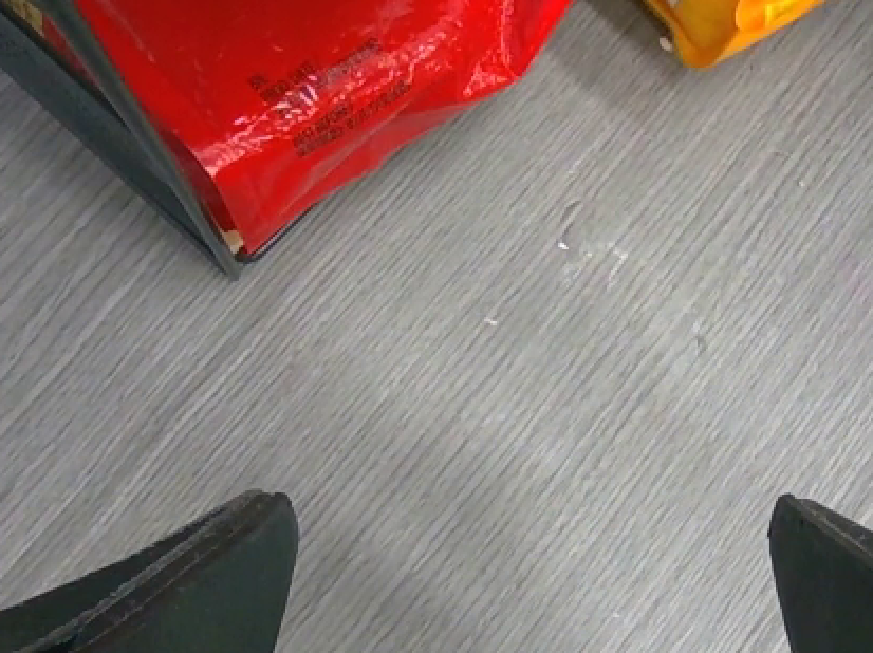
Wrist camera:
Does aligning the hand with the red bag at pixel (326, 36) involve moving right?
no
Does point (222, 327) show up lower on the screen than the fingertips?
No.
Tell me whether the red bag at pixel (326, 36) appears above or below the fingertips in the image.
The red bag at pixel (326, 36) appears above the fingertips in the image.
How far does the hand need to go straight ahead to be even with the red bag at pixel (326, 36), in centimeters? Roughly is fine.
That'd be 10 cm.
